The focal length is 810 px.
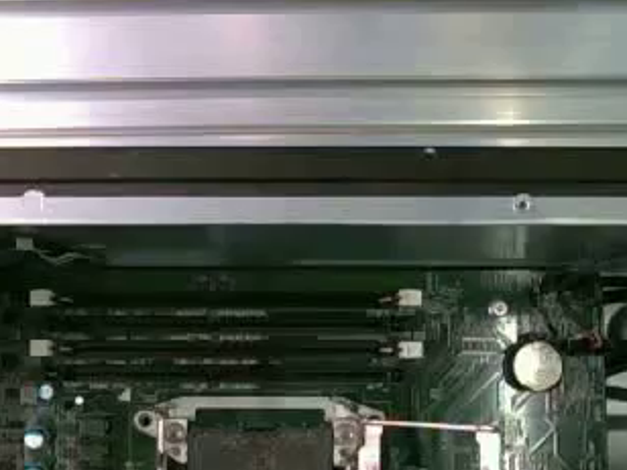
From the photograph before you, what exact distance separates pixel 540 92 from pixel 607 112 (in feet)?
0.103

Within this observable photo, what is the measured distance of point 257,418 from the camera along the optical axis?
0.326m

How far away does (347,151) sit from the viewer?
19.4 centimetres

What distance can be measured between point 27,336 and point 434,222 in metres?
0.187

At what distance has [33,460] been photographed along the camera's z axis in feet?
1.031

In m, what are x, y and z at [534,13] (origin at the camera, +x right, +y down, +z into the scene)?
(0.099, -0.100, 0.392)

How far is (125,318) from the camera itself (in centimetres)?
32.7

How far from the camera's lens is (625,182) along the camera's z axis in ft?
0.655

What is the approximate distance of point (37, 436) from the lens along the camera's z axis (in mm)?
310

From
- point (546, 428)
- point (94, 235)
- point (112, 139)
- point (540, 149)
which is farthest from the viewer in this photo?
point (112, 139)

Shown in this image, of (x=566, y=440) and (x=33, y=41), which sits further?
(x=33, y=41)

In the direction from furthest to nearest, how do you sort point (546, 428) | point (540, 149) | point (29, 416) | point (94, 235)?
point (546, 428) > point (29, 416) > point (94, 235) > point (540, 149)

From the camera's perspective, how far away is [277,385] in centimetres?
33.0

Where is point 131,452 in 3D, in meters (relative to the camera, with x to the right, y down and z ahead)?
(-0.075, 0.089, 0.320)

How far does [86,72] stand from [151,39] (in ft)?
0.109

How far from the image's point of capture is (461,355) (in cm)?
34.1

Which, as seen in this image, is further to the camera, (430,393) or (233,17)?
(233,17)

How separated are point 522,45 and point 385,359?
0.524ft

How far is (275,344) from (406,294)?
0.185 feet

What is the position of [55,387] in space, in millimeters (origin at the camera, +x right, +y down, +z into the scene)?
(-106, 63, 319)

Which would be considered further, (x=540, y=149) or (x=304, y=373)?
(x=304, y=373)

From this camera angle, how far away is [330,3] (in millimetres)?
384

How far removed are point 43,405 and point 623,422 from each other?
24.8 centimetres
